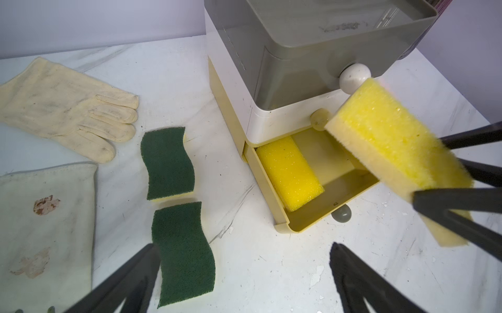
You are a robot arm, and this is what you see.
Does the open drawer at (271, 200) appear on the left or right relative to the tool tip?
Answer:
Right, no doubt.
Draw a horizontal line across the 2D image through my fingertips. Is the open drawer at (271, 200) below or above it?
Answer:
The open drawer at (271, 200) appears above the fingertips in the 2D image.
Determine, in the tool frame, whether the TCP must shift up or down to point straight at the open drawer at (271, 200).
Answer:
Move down.
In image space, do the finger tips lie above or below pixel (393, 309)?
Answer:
The finger tips appear above pixel (393, 309) in the picture.
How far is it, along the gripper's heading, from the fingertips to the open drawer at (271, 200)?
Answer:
Estimated 14.8 cm.
